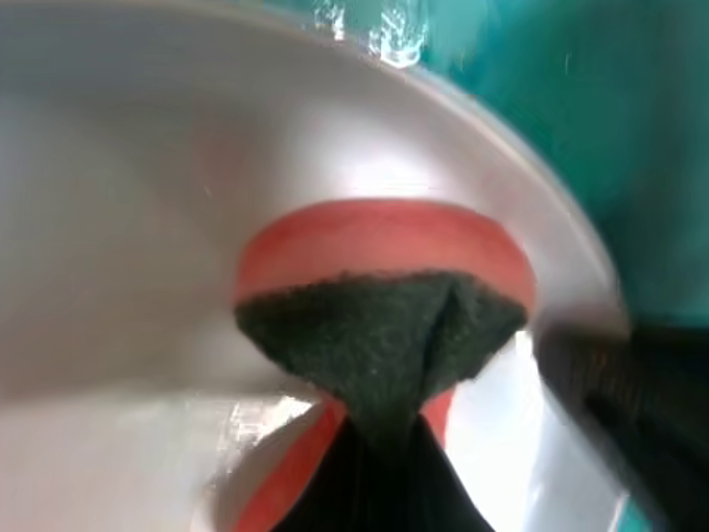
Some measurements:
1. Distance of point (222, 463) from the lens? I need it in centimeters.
10.6 centimeters
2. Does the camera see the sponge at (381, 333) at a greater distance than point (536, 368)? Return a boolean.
false
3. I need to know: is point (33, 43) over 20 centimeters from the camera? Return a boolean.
false
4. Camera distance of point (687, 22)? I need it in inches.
3.7 inches
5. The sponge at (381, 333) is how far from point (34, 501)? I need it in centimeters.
8.0 centimeters
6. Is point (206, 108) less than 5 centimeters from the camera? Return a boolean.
false
